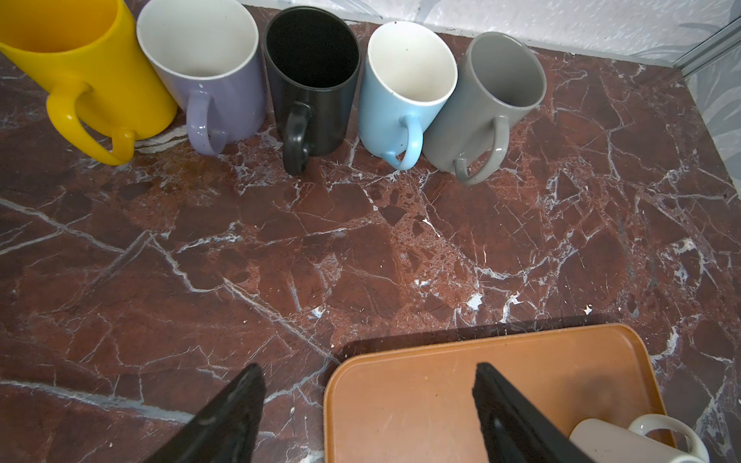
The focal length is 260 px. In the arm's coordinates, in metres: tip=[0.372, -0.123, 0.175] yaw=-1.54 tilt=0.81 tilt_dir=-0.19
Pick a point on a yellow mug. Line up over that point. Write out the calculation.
Yellow mug: pixel (68, 41)
Going straight down, the gripper lands at: (328, 346)
Gap right in the picture ≈ -0.225 m
Gap up in the picture ≈ 0.226 m
Picture right, in the arm's axes = (cos(yaw), sin(yaw)) = (cos(-1.54), sin(-1.54)) = (0.031, -1.000)
Picture up, in the arm's axes = (-sin(yaw), cos(yaw)) = (1.000, 0.031)
Move = gap right × picture right + gap up × picture up = -0.225 × (0.031, -1.000) + 0.226 × (1.000, 0.031) = (0.219, 0.232) m
Target = tip + move = (0.372, -0.123) + (0.219, 0.232) = (0.591, 0.109) m
Length of the move = √(0.219² + 0.232²) = 0.319 m
Lined up before moving (within 0.02 m)? 0.319 ≥ 0.02, so no
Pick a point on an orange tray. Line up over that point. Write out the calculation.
Orange tray: pixel (400, 409)
Going straight down, the gripper lands at: (328, 346)
Gap right in the picture ≈ 0.068 m
Gap up in the picture ≈ -0.053 m
Picture right, in the arm's axes = (cos(yaw), sin(yaw)) = (cos(-1.54), sin(-1.54)) = (0.031, -1.000)
Picture up, in the arm's axes = (-sin(yaw), cos(yaw)) = (1.000, 0.031)
Move = gap right × picture right + gap up × picture up = 0.068 × (0.031, -1.000) + (-0.053) × (1.000, 0.031) = (-0.051, -0.070) m
Target = tip + move = (0.372, -0.123) + (-0.051, -0.070) = (0.321, -0.193) m
Length of the move = √((-0.051)² + (-0.070)²) = 0.087 m
Lined up before moving (within 0.02 m)? 0.087 ≥ 0.02, so no
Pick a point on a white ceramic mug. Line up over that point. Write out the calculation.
White ceramic mug: pixel (611, 444)
Going straight down, the gripper lands at: (328, 346)
Gap right in the picture ≈ 0.262 m
Gap up in the picture ≈ -0.084 m
Picture right, in the arm's axes = (cos(yaw), sin(yaw)) = (cos(-1.54), sin(-1.54)) = (0.031, -1.000)
Picture up, in the arm's axes = (-sin(yaw), cos(yaw)) = (1.000, 0.031)
Move = gap right × picture right + gap up × picture up = 0.262 × (0.031, -1.000) + (-0.084) × (1.000, 0.031) = (-0.076, -0.265) m
Target = tip + move = (0.372, -0.123) + (-0.076, -0.265) = (0.296, -0.388) m
Length of the move = √((-0.076)² + (-0.265)²) = 0.276 m
Lined up before moving (within 0.02 m)? 0.276 ≥ 0.02, so no
